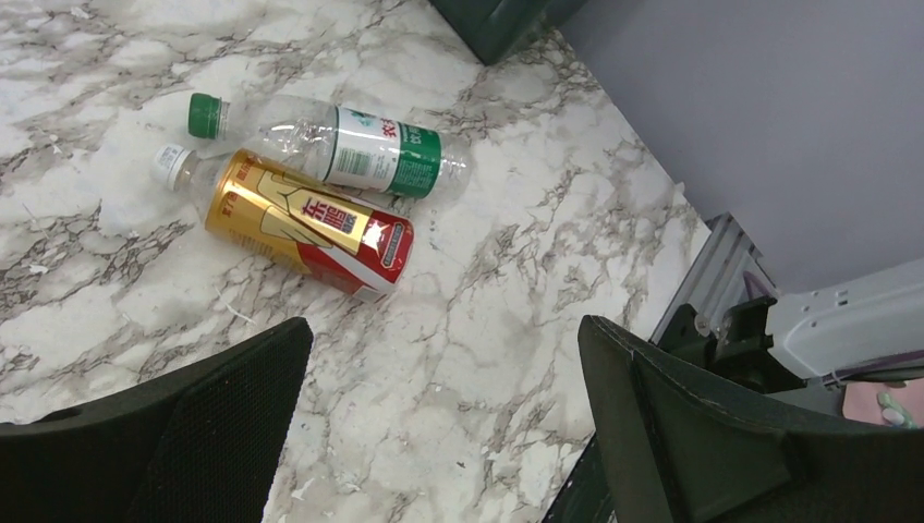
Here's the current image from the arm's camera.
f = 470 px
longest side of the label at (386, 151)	0.088 m
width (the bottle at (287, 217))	0.062 m
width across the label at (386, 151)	0.058 m
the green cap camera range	0.338 m
